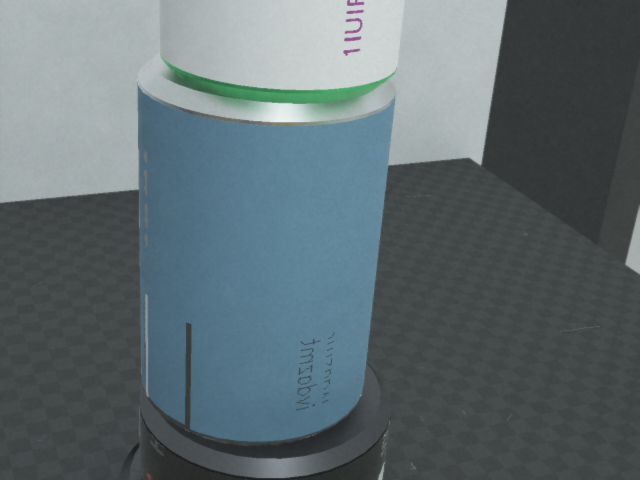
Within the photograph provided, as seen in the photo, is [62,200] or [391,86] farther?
[62,200]

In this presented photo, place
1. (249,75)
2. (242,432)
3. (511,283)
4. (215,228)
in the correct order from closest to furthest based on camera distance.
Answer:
(249,75) < (215,228) < (242,432) < (511,283)

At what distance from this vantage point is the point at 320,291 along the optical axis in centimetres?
26.8

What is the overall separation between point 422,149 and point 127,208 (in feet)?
0.758

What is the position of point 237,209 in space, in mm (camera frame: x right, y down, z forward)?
(-22, -8, 251)

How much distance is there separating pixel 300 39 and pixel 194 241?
0.211 feet

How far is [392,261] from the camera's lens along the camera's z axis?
56.3cm

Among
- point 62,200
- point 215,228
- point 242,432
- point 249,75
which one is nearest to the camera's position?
point 249,75

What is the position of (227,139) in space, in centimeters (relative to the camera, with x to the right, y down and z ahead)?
(-2.4, -2.6, 24.3)

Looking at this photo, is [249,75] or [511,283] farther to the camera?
[511,283]

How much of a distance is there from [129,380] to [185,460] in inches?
6.06

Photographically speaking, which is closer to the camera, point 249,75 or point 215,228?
point 249,75

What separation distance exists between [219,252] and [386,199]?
1.299 feet

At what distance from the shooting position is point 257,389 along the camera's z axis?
27.6cm

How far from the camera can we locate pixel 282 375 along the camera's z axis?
276 mm

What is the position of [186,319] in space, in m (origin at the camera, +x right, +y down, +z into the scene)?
(-0.038, 0.023, 0.272)

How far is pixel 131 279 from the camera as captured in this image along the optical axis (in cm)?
52.1

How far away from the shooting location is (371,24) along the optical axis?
238 millimetres

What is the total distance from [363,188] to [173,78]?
0.196ft

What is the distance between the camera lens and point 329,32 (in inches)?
9.12

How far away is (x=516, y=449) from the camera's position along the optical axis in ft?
1.349

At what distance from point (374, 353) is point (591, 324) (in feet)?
0.418

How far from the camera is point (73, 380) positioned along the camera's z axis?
1.421 feet
